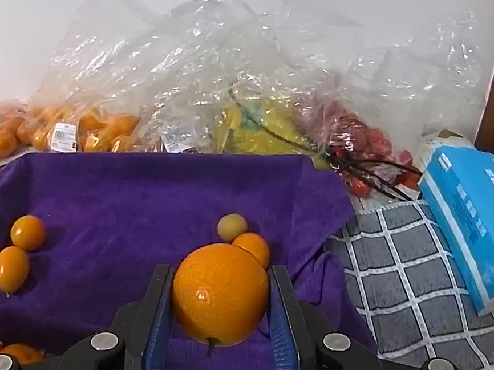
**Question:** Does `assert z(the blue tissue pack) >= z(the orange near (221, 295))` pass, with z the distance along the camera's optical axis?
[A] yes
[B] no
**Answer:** A

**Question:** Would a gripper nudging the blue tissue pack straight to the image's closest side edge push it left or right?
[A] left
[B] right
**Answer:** B

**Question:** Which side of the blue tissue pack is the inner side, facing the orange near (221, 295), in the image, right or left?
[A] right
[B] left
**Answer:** B

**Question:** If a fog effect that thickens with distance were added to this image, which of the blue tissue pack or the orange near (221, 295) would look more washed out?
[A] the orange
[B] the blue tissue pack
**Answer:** B

